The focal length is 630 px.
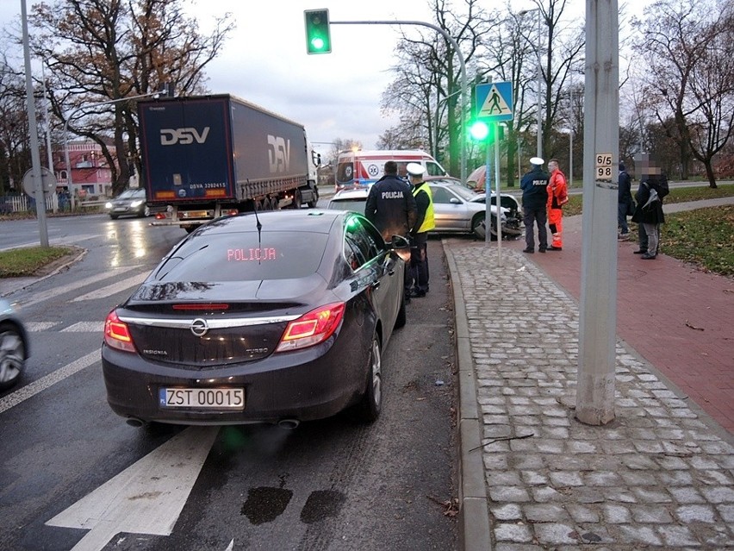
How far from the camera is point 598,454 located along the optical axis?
3799 millimetres

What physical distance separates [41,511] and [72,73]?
44.5 meters

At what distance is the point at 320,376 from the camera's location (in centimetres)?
388

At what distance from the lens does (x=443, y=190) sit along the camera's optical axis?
15.9 meters

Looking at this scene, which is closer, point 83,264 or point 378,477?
point 378,477

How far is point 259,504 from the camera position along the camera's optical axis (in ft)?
12.0

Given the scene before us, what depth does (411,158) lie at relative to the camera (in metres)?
25.5

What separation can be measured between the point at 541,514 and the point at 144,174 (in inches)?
615

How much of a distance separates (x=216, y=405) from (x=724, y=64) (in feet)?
94.8

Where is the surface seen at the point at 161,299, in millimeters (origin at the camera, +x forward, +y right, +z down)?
(4102, -1342, 158)

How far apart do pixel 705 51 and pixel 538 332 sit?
26.5 meters

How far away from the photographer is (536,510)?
323 cm

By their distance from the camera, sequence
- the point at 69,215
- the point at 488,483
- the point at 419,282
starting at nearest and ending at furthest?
1. the point at 488,483
2. the point at 419,282
3. the point at 69,215

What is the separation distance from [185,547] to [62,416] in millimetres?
2440

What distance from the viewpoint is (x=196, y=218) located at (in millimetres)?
16922

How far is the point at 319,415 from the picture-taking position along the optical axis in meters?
3.95

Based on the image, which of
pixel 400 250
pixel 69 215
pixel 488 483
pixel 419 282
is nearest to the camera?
pixel 488 483

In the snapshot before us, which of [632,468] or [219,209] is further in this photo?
[219,209]

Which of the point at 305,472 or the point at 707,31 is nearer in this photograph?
the point at 305,472

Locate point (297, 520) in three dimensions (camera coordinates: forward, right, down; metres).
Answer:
(3.47, -0.38, 1.35)

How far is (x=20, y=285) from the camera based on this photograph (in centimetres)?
1195

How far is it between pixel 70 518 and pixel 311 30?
563 inches

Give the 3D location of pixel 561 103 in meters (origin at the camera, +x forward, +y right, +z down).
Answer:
(49.44, 15.30, -13.57)
